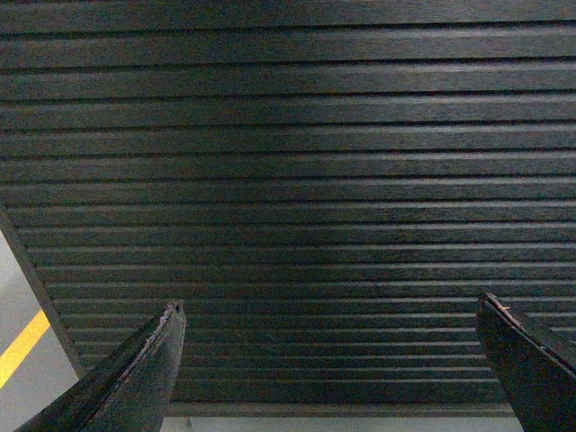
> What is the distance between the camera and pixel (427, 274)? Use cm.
35.5 centimetres.
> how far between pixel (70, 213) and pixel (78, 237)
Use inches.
1.0 inches.
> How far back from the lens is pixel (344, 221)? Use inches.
12.9 inches.
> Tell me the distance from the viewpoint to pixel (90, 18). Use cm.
25.3 centimetres.
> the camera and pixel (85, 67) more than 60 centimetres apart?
No.
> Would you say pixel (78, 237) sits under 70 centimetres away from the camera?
Yes.
